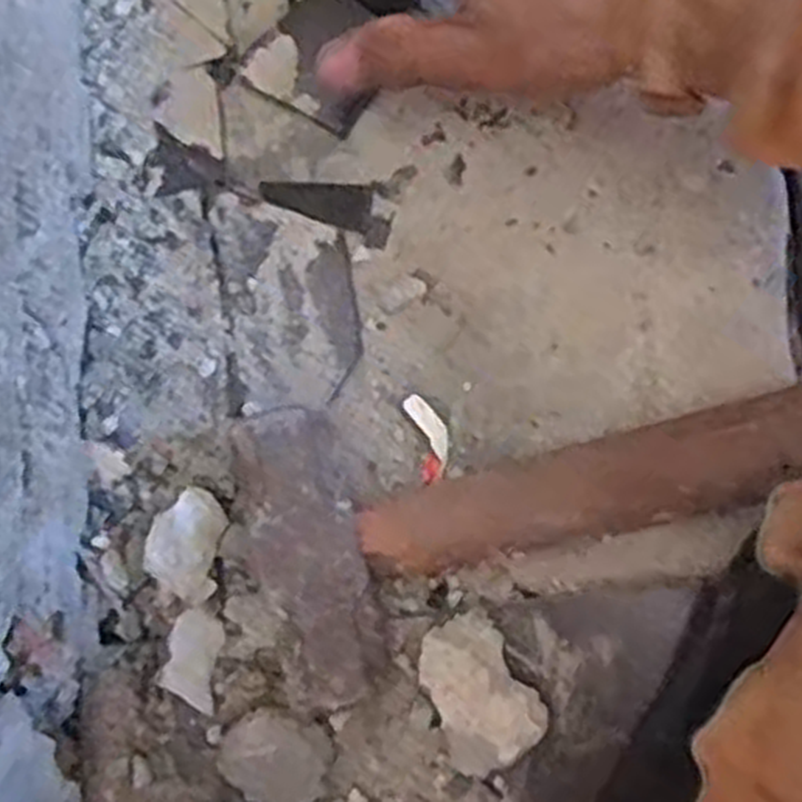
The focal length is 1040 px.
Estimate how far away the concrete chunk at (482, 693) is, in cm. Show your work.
Endpoints: (436, 626), (511, 765)
Actual span ≈ 5.5 cm
Span in the image = √((511 - 436)² + (765 - 626)²) = 158 px
Depth = focal length × actual span / span in the image = 1040 × 5.5 / 158 = 36.2 cm
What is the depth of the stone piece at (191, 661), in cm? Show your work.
Endpoints: (201, 608), (186, 703)
Actual span ≈ 3.3 cm
Span in the image = √((201 - 186)² + (703 - 608)²) = 96 px
Depth = focal length × actual span / span in the image = 1040 × 3.3 / 96 = 35.8 cm
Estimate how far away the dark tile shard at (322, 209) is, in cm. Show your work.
Endpoints: (260, 194), (372, 201)
Actual span ≈ 4.3 cm
Span in the image = √((372 - 260)² + (201 - 194)²) = 112 px
Depth = focal length × actual span / span in the image = 1040 × 4.3 / 112 = 39.9 cm
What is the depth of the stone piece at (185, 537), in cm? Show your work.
Endpoints: (199, 487), (177, 598)
Actual span ≈ 3.9 cm
Span in the image = √((199 - 177)² + (598 - 487)²) = 113 px
Depth = focal length × actual span / span in the image = 1040 × 3.9 / 113 = 35.9 cm
